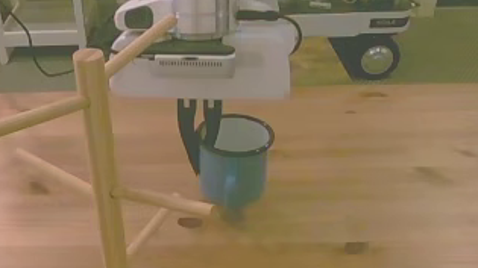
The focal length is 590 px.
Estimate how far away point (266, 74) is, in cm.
63.3
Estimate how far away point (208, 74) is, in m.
0.644
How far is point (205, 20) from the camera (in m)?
0.598
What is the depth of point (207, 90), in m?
0.651
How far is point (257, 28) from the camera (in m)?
0.629
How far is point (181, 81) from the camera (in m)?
0.652
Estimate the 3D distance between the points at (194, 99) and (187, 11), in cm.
11.0
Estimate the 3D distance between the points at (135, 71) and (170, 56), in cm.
4.3
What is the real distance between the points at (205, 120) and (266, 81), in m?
0.083
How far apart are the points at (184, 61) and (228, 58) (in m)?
0.048
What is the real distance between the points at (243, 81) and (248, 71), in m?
0.011
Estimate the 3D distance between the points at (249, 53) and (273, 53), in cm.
2.5
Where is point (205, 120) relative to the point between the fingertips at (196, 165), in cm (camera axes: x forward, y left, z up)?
-3.7, -0.8, 5.4
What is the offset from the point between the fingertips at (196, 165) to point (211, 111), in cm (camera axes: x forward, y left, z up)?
-4.2, -1.5, 6.4
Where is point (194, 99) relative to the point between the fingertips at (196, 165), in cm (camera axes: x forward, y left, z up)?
-4.5, 0.4, 7.7
